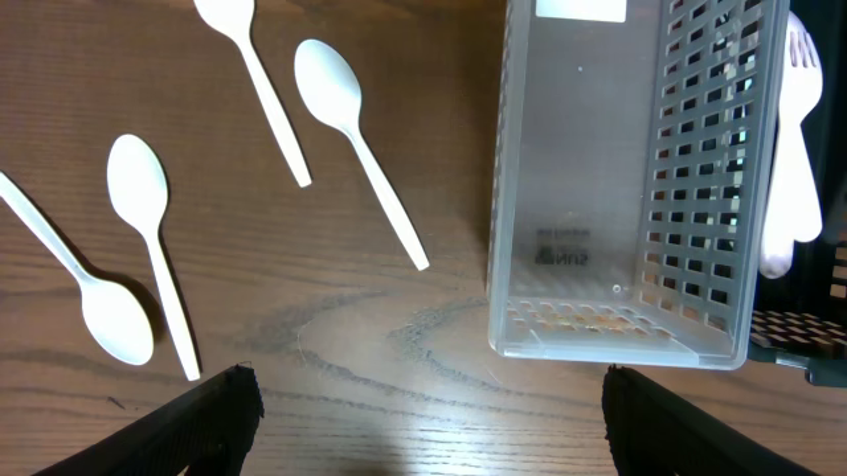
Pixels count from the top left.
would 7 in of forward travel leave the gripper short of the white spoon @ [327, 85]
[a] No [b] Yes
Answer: b
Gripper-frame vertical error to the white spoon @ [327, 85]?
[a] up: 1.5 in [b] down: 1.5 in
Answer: a
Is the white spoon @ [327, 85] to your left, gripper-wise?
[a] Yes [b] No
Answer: a
